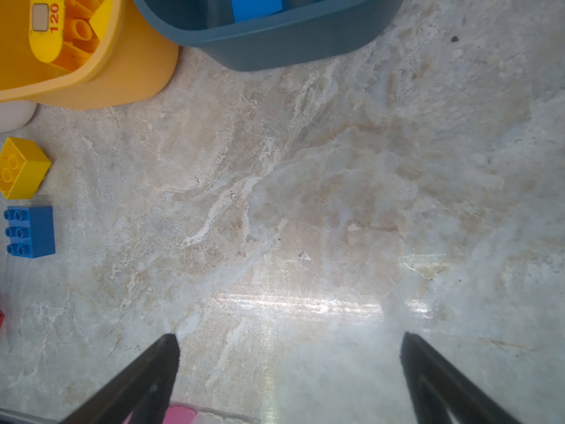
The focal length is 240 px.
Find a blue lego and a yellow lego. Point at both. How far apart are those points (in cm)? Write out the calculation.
Blue lego: at (29, 231), depth ≈ 23.4 cm
Yellow lego: at (22, 165), depth ≈ 22.8 cm
Difference across the image ≈ 6.0 cm
Depth difference = 23.4 − 22.8 = 0.6 cm
Distance = √(difference across the image² + depth difference²) = √(6.0² + 0.6²) = 6.0 cm
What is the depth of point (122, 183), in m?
0.224
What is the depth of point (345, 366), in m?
0.184
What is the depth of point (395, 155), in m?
0.163
